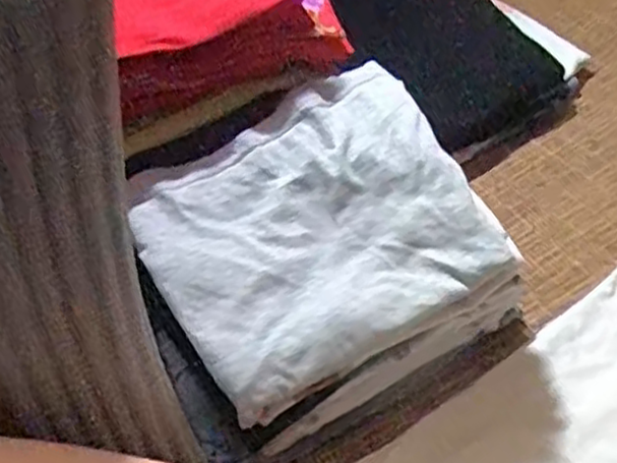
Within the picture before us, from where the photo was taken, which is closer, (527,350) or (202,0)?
(202,0)

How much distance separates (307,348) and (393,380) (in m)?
0.103

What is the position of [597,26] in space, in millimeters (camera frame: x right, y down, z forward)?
(326, -231, 841)

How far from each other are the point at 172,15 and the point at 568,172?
41.4 cm

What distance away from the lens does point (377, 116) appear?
0.552 m

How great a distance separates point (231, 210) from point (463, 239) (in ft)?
0.530

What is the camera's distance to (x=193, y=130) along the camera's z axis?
0.570 metres

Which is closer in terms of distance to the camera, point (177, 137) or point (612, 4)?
point (177, 137)

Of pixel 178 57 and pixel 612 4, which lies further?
pixel 612 4

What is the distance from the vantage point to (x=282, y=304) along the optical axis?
0.488 m

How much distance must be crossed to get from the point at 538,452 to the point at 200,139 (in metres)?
0.341

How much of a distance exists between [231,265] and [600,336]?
31.1 centimetres

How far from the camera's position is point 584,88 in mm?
786

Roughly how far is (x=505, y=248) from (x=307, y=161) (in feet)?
0.492

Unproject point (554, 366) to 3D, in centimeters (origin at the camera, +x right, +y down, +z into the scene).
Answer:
(19.3, 10.6, 58.7)

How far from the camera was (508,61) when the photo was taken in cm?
77.6

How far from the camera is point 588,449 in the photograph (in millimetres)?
538

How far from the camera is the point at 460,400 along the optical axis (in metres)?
0.565

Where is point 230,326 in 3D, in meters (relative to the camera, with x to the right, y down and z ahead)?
(-0.050, 0.060, 0.472)

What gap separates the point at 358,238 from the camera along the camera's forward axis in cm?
52.2

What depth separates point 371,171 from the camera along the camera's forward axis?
534 millimetres

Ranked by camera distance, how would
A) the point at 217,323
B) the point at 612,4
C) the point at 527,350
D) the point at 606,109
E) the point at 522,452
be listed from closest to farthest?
the point at 217,323 → the point at 522,452 → the point at 527,350 → the point at 606,109 → the point at 612,4

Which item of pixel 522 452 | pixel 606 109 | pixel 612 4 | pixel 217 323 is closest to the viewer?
pixel 217 323
